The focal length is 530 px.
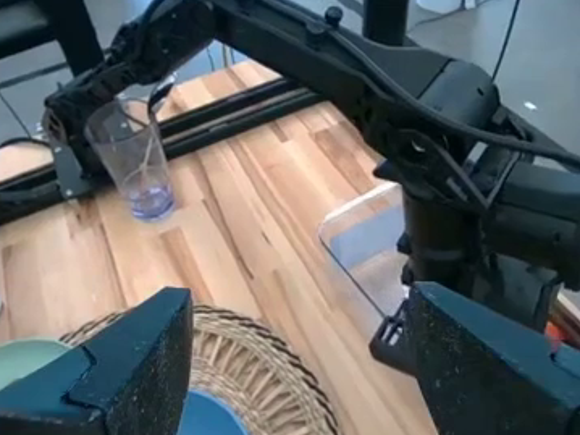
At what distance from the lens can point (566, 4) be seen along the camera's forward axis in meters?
2.551

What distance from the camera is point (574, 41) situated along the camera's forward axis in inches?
91.98

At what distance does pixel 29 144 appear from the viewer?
0.829 metres

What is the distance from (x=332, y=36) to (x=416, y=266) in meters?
0.186

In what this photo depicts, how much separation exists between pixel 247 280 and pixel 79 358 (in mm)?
549

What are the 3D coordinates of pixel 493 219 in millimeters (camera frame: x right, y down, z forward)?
(131, 1, 349)

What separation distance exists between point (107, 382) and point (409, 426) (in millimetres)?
480

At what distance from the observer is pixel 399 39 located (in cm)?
172.5

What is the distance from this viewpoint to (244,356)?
21.50 inches

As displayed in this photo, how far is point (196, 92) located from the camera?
0.886 metres

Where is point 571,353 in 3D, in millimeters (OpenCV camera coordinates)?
(39, 19, 76)

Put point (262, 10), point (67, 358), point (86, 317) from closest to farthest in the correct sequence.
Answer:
point (67, 358), point (262, 10), point (86, 317)

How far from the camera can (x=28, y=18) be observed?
1.004 m

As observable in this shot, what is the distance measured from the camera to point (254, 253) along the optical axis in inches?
25.26

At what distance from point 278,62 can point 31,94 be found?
2.468 m

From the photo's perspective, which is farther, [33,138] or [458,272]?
[33,138]

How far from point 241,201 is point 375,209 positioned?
0.199 m

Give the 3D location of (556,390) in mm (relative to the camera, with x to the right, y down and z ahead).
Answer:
(32, 21, 66)

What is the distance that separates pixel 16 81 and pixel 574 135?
250.6 centimetres

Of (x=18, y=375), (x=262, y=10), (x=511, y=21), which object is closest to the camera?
(x=262, y=10)

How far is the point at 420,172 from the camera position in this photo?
1.120 ft

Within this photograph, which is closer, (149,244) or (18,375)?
(18,375)

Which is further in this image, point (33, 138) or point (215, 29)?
point (33, 138)
